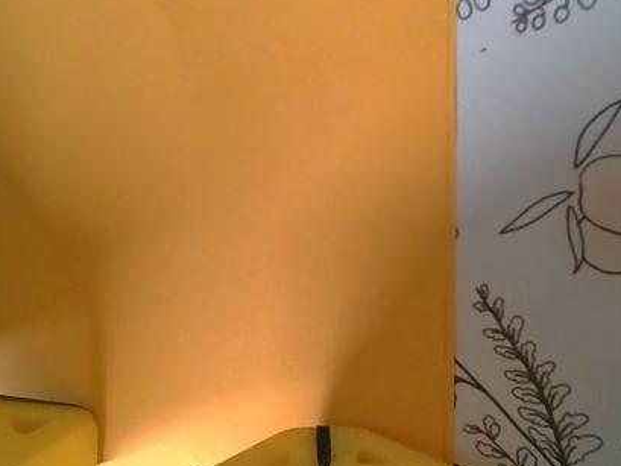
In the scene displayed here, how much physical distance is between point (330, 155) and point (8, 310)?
3.09 inches

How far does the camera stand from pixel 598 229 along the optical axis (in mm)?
66

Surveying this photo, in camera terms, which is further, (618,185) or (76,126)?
(76,126)

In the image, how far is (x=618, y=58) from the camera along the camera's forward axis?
0.200ft

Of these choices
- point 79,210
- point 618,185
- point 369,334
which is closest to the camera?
point 618,185

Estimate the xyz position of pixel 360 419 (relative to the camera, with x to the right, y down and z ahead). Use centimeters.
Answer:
(0.8, 2.8, 8.9)

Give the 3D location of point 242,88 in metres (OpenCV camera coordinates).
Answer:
(-0.010, -0.020, 0.084)

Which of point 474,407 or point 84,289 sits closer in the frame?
point 474,407

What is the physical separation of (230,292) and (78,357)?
0.132ft

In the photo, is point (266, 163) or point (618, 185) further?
point (266, 163)

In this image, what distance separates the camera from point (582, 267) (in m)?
0.068

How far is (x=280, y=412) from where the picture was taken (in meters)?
0.096

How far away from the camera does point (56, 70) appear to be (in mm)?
99

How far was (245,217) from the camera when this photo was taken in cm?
8.9

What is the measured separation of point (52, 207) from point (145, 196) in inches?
0.88

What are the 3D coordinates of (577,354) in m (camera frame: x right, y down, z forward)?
(0.032, 0.015, 0.070)

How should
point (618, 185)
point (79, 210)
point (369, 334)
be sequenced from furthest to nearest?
1. point (79, 210)
2. point (369, 334)
3. point (618, 185)

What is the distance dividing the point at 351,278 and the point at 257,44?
3.5 cm

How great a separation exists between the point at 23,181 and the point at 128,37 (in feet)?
0.120

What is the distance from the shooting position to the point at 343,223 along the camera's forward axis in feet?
0.269

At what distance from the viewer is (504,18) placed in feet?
0.216

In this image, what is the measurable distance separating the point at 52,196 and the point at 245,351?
1.80 inches

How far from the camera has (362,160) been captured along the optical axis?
0.257 feet
